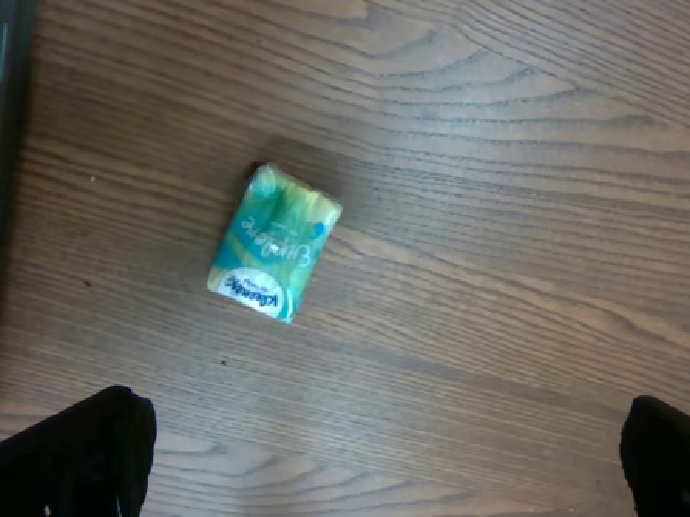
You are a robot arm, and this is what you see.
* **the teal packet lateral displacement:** left by 5.1 cm
